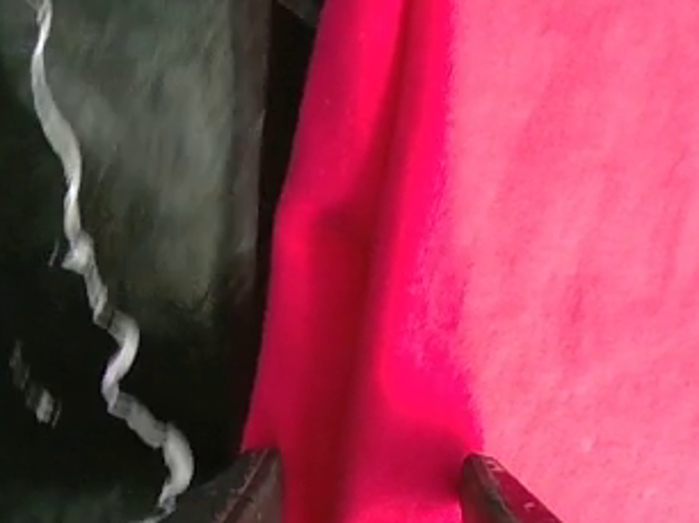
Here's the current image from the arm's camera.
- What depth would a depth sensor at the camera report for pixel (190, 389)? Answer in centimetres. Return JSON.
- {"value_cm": 14.0}
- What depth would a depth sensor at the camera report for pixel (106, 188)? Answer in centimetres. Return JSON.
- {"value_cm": 12.5}
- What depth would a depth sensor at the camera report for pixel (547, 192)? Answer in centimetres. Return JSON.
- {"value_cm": 15.5}
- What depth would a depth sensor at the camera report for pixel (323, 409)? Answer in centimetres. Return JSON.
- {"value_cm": 14.4}
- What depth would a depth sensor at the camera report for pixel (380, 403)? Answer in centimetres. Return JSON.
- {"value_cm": 14.4}
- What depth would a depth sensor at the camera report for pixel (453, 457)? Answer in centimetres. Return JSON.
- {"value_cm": 15.6}
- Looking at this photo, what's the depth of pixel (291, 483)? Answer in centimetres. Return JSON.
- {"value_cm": 14.5}
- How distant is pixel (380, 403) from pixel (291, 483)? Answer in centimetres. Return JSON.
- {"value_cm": 2.0}
